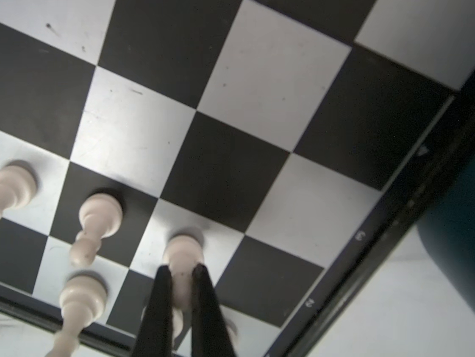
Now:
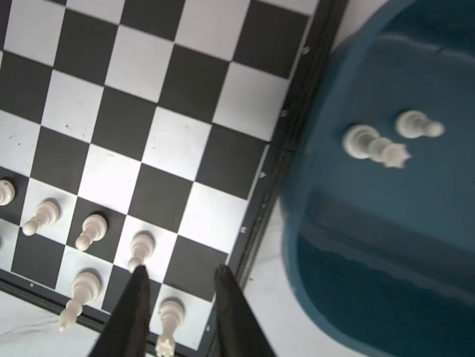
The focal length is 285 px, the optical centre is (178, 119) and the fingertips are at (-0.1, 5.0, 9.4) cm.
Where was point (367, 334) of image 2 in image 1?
out of view
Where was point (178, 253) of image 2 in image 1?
[240, 263]
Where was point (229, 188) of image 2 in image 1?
[354, 169]
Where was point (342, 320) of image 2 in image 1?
out of view
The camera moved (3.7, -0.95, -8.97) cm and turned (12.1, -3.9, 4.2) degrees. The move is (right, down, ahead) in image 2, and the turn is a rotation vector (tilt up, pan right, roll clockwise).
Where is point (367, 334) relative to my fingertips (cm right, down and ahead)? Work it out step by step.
In image 1: out of view, so can't triangulate
Depth by eye ≈ 13.8 cm
Right of the camera ≈ 9.2 cm
Down from the camera ≈ 9.8 cm
Offset = (right, down, depth) - fingertips = (9.2, 9.8, 13.8) - (-0.1, 5.0, 9.4) = (9.3, 4.8, 4.4) cm
If I closed now, would that point be between the fingertips? no
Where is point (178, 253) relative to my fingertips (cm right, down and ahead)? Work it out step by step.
In image 1: (240, 263)
Lens distortion: small
Without the rotation = (240, 263) rotated by (-12.1, 3.9, -4.2) degrees = (286, 346)
Disparity in x = 286 - 178 = 108 px
Pixels from centre = 286 - 178 = 108 px
Depth = (focal length × move right - pixels from centre × move ahead) / disparity = (285 × 3.7 - 108 × (-8.97)) / 108 = (1054.5 - (-968.76)) / 108 = 2023.26 / 108 = 18.7 cm
Right of the camera ≈ 0.0 cm
Down from the camera ≈ 8.3 cm
Offset = (right, down, depth) - fingertips = (0.0, 8.3, 18.7) - (-0.1, 5.0, 9.4) = (0.1, 3.3, 9.3) cm
If I closed now, would that point be between the fingertips? no
